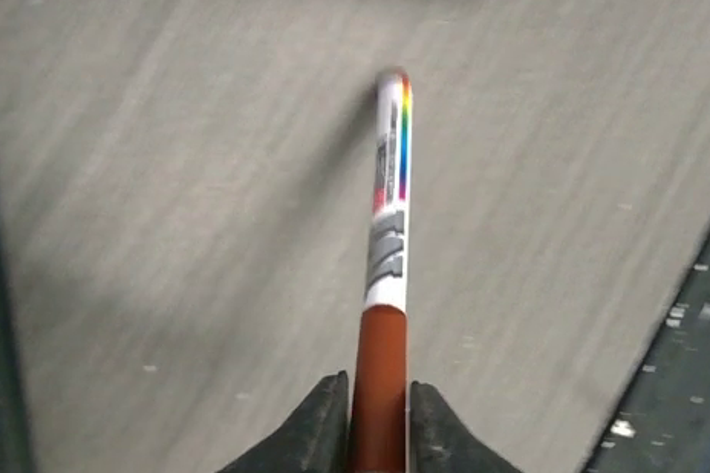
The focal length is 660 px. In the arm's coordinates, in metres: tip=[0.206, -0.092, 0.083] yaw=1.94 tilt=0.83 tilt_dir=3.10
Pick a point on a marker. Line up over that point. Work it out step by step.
Marker: pixel (375, 464)
Spot straight below the gripper: (375, 394)
Error right in the picture ≈ -0.009 m
Error up in the picture ≈ -0.007 m
Picture right, in the arm's axes = (cos(yaw), sin(yaw)) = (cos(1.94), sin(1.94)) = (-0.361, 0.933)
Picture up, in the arm's axes = (-sin(yaw), cos(yaw)) = (-0.933, -0.361)
Move = error right * picture right + error up * picture up = -0.009 * (-0.361, 0.933) + (-0.007) * (-0.933, -0.361) = (0.010, -0.006) m
Target = tip + move = (0.206, -0.092) + (0.010, -0.006) = (0.216, -0.098) m
Length of the move = sqrt(0.010^2 + (-0.006)^2) = 0.012 m
Lined up before moving (within 0.02 m)? 0.012 < 0.02, so yes
